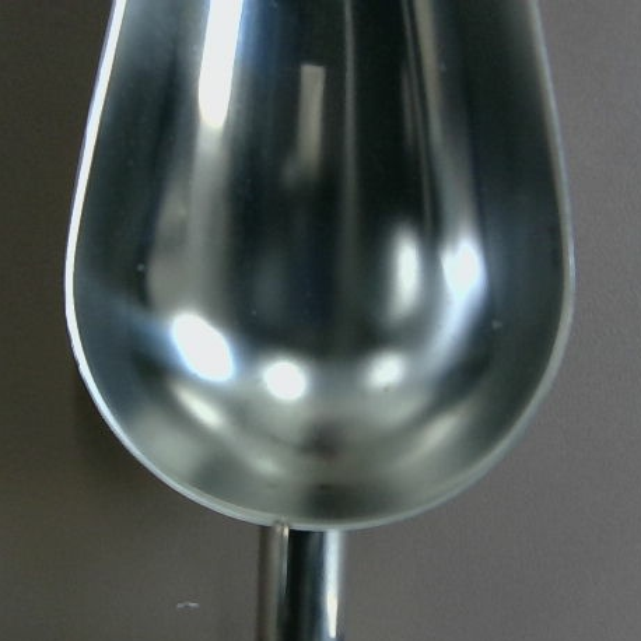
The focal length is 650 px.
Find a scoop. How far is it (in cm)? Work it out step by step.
Location: (318, 273)
Edge pixels: (70, 335), (566, 335)
Size in the image = 566 − 70 = 496 px
Actual size ≈ 11.5 cm
Distance = focal length × actual size ÷ size in the image = 650 × 11.5 ÷ 496 = 15.1 cm
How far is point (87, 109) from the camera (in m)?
0.162
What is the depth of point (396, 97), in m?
0.147
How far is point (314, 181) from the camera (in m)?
0.147
